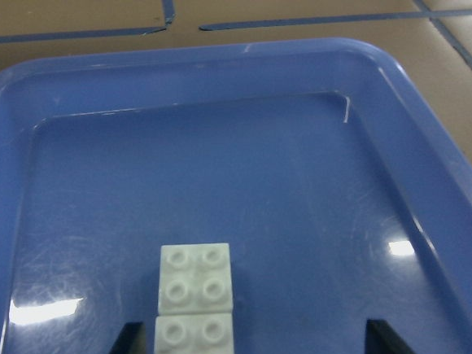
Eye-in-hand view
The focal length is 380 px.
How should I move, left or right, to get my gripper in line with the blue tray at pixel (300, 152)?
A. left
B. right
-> B. right
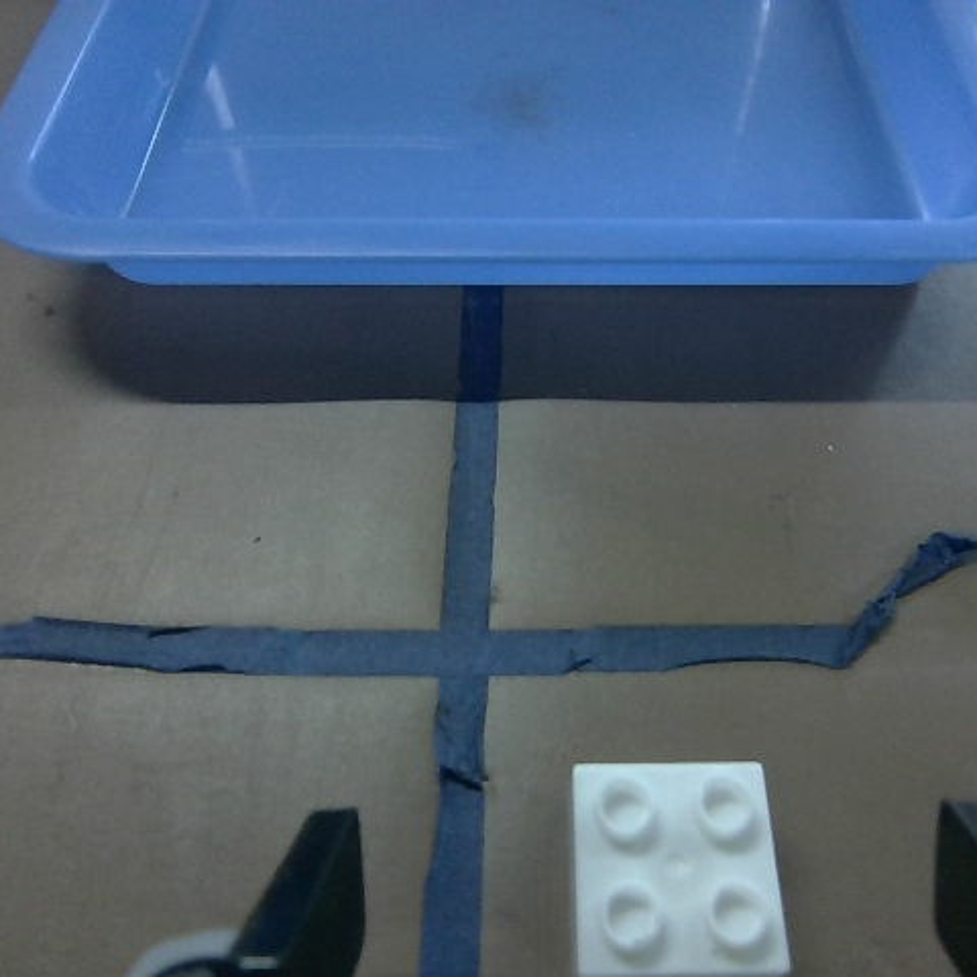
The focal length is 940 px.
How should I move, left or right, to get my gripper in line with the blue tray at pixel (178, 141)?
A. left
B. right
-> A. left
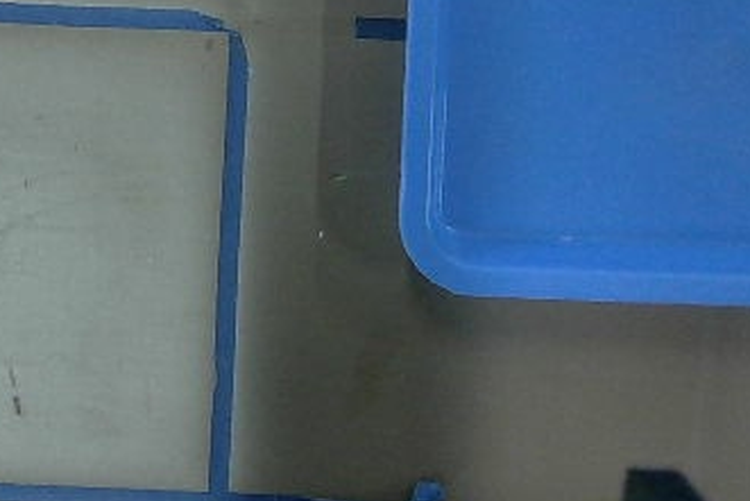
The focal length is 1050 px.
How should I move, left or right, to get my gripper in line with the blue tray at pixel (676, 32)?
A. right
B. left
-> A. right
